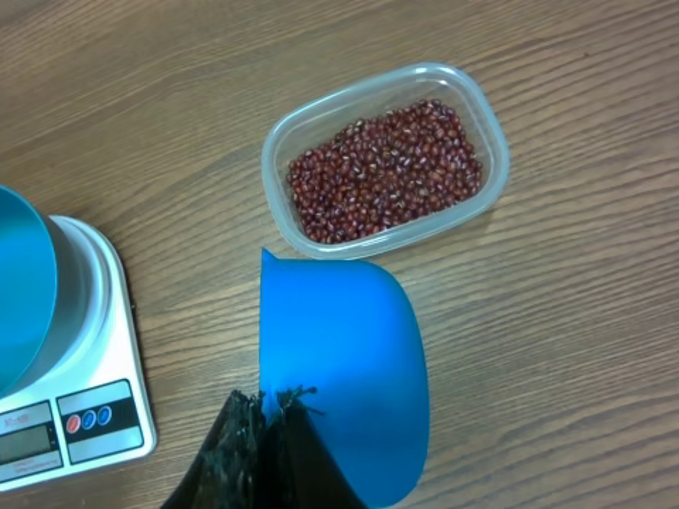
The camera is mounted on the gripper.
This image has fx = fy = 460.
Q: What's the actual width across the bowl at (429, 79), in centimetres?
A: 16.0cm.
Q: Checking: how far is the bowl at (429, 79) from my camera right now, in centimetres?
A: 32.2cm.
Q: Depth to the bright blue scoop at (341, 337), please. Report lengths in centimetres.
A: 10.7cm.
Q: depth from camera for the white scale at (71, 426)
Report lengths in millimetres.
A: 373mm.
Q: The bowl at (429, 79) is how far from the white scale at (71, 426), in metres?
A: 0.385m.
